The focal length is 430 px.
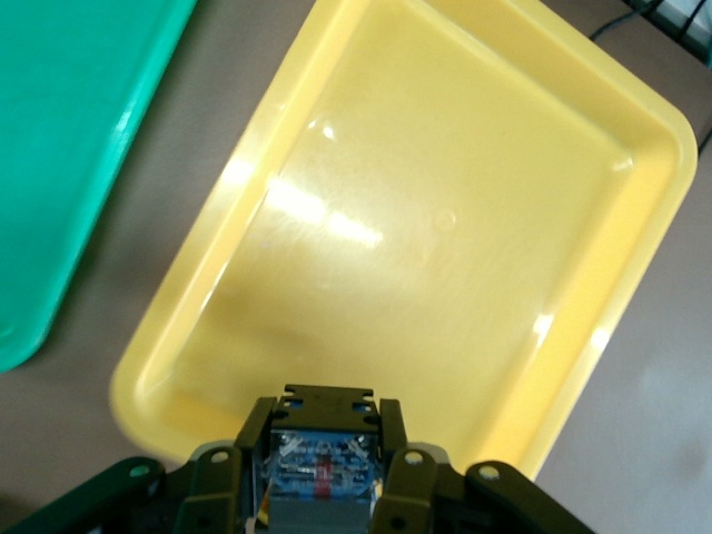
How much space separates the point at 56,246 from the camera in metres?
0.233

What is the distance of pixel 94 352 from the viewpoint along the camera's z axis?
25.0 centimetres

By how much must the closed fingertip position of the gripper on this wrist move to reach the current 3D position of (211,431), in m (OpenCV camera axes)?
(-0.076, 0.036, 0.089)

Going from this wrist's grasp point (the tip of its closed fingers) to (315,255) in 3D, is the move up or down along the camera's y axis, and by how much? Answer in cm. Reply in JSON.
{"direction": "up", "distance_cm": 6.8}

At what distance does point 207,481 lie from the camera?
0.352 feet

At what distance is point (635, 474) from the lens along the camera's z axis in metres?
0.339

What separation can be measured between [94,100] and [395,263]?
19.8 centimetres

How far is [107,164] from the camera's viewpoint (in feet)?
0.727

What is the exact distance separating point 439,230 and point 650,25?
8.53 inches

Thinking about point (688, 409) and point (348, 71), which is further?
point (688, 409)

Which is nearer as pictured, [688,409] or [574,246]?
[574,246]

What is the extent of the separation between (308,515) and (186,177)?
19.7 centimetres

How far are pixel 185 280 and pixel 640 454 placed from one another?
0.363 metres

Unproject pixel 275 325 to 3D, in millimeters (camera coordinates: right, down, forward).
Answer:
(-52, 35, 268)

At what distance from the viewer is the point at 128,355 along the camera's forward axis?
227 mm

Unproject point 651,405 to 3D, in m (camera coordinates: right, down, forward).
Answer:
(0.231, 0.108, 0.336)

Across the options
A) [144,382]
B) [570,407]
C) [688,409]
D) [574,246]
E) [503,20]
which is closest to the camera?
[144,382]

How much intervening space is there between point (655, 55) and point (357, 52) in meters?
0.221

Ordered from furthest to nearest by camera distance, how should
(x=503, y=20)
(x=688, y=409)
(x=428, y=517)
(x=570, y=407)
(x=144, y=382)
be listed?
(x=688, y=409)
(x=570, y=407)
(x=503, y=20)
(x=144, y=382)
(x=428, y=517)

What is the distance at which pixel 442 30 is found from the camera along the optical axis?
0.272m

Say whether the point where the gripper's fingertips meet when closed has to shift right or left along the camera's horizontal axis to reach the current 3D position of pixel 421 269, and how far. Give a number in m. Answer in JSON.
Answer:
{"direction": "right", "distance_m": 0.052}

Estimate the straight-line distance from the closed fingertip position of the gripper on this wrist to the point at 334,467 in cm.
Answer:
3.6

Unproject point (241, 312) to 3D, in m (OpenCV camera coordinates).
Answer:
(-0.071, 0.026, 0.263)

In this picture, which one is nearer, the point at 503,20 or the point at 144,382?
the point at 144,382

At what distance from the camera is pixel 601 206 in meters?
0.307

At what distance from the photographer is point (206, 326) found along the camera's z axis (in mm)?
259

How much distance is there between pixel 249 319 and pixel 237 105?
0.128m
